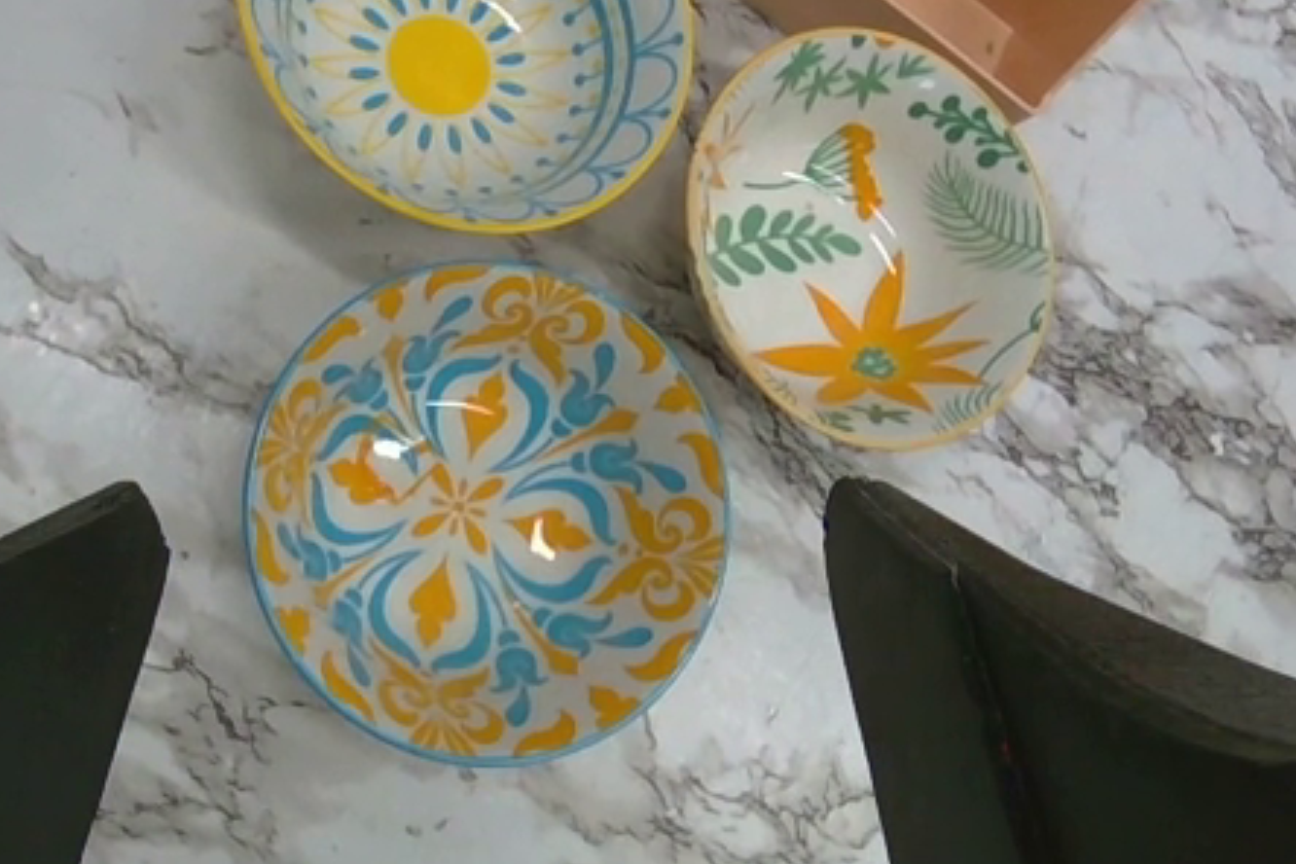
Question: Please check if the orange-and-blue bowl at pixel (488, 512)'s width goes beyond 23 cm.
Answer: no

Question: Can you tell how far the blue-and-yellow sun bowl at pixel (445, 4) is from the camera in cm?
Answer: Roughly 33.7 cm from the viewpoint.

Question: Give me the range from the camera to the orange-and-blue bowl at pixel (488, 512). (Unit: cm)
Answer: Around 32.0 cm.

